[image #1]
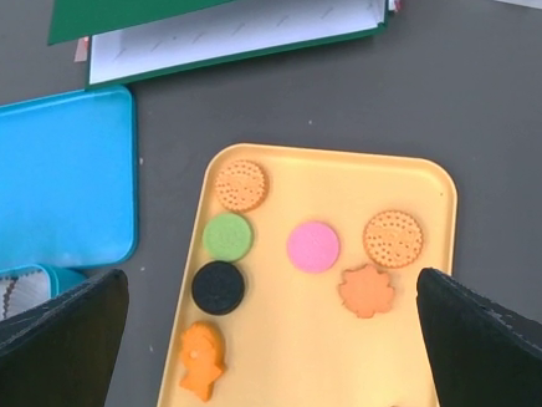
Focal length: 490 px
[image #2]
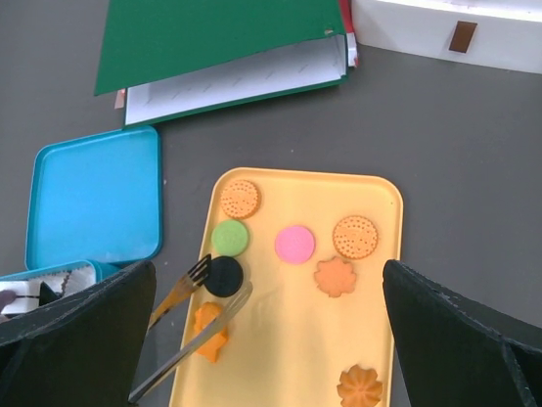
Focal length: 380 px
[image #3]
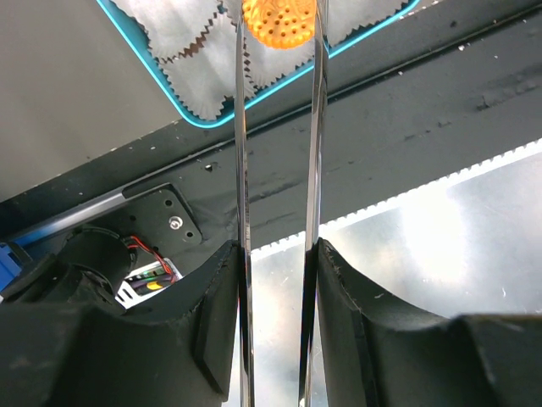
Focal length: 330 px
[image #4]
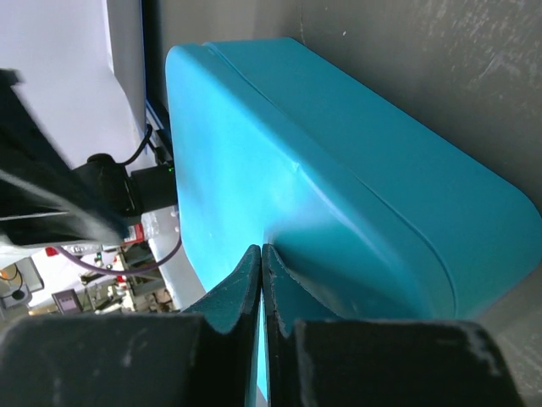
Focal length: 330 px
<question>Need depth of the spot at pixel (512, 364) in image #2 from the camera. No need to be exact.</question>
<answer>3 inches.</answer>
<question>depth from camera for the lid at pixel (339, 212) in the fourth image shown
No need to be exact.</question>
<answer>4 inches.</answer>
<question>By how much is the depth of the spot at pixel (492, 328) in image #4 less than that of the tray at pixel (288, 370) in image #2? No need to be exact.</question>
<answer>10 inches.</answer>
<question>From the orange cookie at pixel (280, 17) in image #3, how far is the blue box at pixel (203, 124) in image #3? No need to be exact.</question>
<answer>4 inches.</answer>
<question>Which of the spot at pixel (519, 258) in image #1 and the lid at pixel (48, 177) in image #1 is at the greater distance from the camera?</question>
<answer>The lid at pixel (48, 177) in image #1.</answer>
